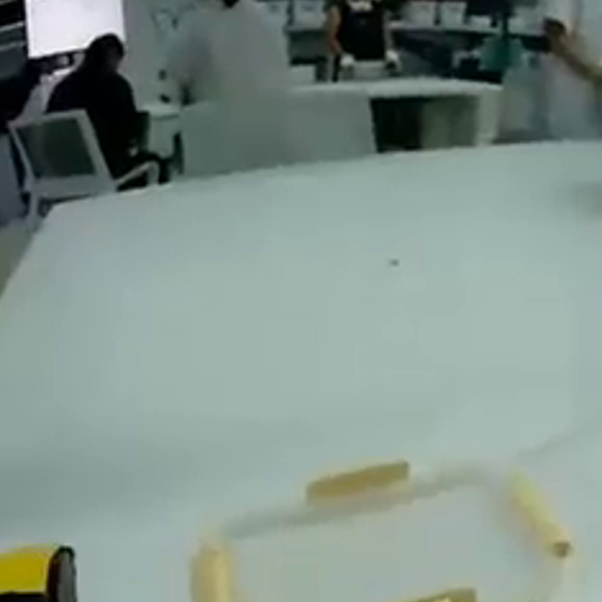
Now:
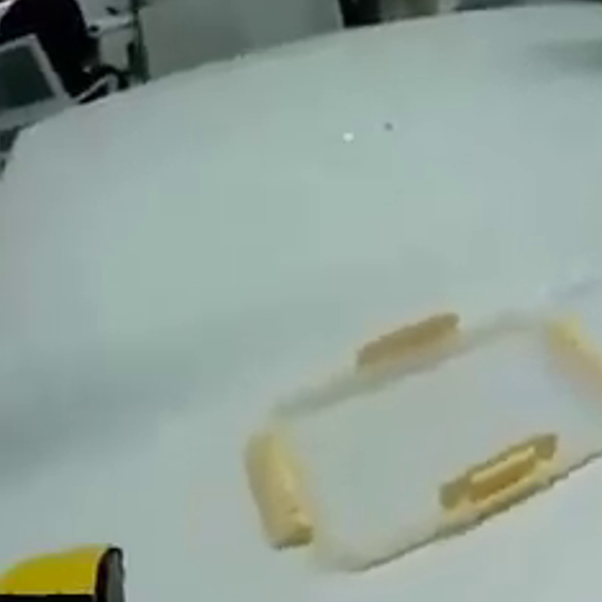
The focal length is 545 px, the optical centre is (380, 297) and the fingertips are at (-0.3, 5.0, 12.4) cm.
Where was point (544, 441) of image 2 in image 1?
[462, 595]
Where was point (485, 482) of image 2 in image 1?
out of view
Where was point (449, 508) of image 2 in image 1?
out of view
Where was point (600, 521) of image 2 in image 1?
out of view
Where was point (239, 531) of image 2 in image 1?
out of view
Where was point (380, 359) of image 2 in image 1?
[328, 496]
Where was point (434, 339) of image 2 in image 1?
[382, 484]
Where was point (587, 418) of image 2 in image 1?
[518, 576]
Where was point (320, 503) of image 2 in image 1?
out of view
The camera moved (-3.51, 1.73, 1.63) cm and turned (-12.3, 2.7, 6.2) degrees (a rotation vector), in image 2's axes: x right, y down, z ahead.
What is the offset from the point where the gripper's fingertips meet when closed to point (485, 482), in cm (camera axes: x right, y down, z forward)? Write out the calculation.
Same point in image 1: out of view, so can't triangulate
Depth ≈ 22.5 cm
Right of the camera ≈ 4.6 cm
Down from the camera ≈ 8.1 cm
Offset = (right, down, depth) − fingertips = (4.6, 8.1, 22.5) − (-0.3, 5.0, 12.4) = (4.9, 3.1, 10.1) cm
Is that point where the fingertips would close? no
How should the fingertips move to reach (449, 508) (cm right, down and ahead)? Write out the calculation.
Same point in image 1: out of view, so can't triangulate
Depth ≈ 22.7 cm
Right of the camera ≈ 3.1 cm
Down from the camera ≈ 9.4 cm
Offset = (right, down, depth) − fingertips = (3.1, 9.4, 22.7) − (-0.3, 5.0, 12.4) = (3.4, 4.4, 10.3) cm
Is that point where the fingertips would close? no
